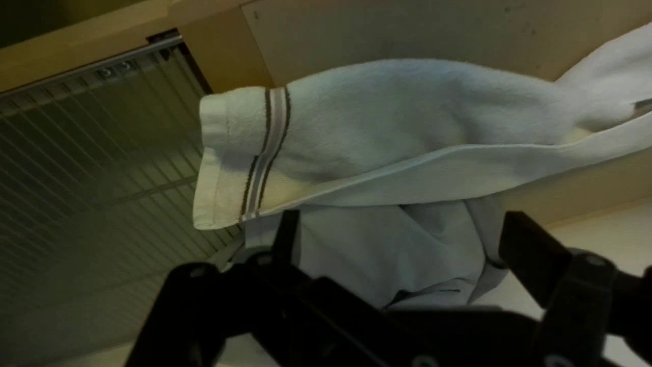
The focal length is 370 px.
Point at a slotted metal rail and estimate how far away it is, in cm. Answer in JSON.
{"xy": [100, 134], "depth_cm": 30.6}
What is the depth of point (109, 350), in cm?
60.5
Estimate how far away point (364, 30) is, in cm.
26.6
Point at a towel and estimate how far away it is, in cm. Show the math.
Location: (388, 131)
Opposite edges: (202, 159), (632, 102)
Size in the image = √((632 − 202)² + (159 − 102)²) = 434 px
True size ≈ 35.7 cm
Depth = focal length × true size ÷ size in the image = 370 × 35.7 ÷ 434 = 30.4 cm
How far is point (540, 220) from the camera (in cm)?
52.3
